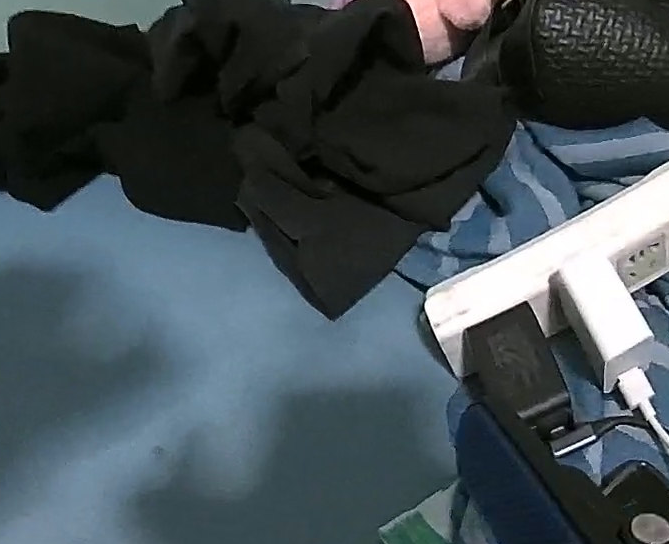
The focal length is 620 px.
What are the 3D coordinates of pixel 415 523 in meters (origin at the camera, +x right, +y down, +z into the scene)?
(0.048, 0.134, 0.310)

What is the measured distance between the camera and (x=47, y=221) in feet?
1.424

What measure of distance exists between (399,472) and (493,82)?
0.879 ft

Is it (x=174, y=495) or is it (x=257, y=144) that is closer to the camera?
(x=174, y=495)

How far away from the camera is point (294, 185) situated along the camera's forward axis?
1.334 ft

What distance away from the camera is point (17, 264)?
1.298 ft

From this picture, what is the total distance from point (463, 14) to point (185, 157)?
255mm

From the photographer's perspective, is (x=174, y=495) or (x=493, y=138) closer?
(x=174, y=495)

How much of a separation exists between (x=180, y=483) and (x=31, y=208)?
0.872ft

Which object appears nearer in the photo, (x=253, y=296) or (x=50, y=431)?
(x=50, y=431)

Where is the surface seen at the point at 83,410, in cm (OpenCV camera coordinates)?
(-13.9, 8.2, 32.3)

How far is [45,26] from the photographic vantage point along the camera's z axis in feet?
1.315

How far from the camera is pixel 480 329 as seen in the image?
1.094 ft

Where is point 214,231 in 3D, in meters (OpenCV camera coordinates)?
(-0.090, -0.030, 0.453)

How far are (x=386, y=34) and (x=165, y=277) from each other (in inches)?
9.14

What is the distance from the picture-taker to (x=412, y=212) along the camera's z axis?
1.362 ft

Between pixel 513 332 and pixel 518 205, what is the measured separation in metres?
0.109

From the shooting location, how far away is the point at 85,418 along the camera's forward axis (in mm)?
320

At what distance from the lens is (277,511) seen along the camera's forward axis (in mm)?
305

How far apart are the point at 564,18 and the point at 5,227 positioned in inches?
17.01

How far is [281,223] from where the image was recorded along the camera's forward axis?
1.366 ft
